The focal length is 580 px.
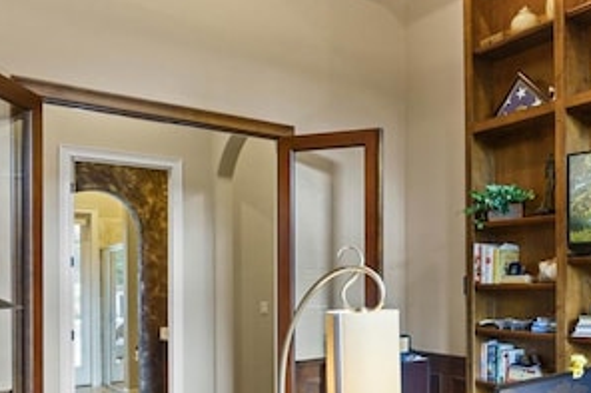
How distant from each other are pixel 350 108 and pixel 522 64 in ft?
4.33

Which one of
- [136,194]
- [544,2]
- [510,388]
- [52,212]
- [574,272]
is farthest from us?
[136,194]

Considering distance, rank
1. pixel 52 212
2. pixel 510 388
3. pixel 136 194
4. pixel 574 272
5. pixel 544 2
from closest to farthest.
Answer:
pixel 510 388, pixel 574 272, pixel 544 2, pixel 52 212, pixel 136 194

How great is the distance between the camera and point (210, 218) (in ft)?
18.0

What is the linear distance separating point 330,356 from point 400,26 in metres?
4.16

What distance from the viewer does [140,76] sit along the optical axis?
382 centimetres

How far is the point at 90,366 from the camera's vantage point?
7869 millimetres

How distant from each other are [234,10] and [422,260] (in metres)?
2.16

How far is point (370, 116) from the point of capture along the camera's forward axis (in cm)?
463

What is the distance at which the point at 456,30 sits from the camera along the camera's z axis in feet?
14.3

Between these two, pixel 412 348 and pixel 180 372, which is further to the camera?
pixel 180 372

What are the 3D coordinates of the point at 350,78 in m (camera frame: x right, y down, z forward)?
(0.45, -0.88, 4.60)

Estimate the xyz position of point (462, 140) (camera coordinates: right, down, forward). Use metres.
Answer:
(1.22, -0.40, 4.16)

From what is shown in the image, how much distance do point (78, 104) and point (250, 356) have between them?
2867mm

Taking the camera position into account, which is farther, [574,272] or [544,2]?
[544,2]

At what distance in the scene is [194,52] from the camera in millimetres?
4034

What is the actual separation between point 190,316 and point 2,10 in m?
2.73

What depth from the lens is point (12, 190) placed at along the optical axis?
327cm

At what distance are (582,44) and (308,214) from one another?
80.7 inches

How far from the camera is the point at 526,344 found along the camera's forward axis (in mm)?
3531

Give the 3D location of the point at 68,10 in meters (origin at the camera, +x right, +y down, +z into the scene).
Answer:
(-1.20, -0.99, 3.68)

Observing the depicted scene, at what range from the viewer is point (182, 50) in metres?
3.99

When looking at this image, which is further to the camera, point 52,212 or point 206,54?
point 52,212
